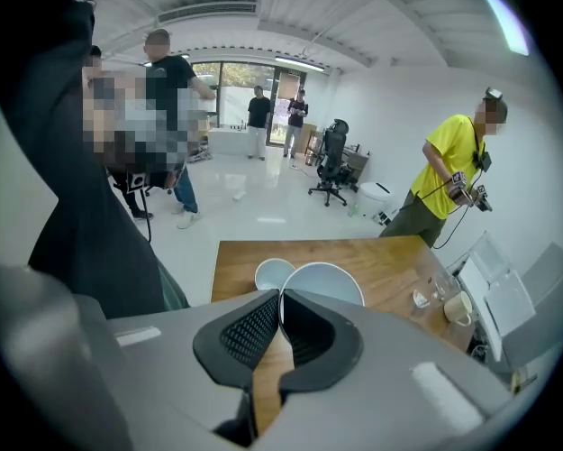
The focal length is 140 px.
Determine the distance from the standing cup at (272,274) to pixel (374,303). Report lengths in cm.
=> Around 28.7 cm, point to point.
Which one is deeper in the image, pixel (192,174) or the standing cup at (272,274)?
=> Pixel (192,174) is further.
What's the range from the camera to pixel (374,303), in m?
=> That's 0.292 m.
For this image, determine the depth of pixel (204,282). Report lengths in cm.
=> Pixel (204,282) sits about 93.1 cm away.
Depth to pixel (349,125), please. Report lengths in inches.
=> The camera is 104.8 in from pixel (349,125).
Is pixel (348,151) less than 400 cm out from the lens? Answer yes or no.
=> Yes.
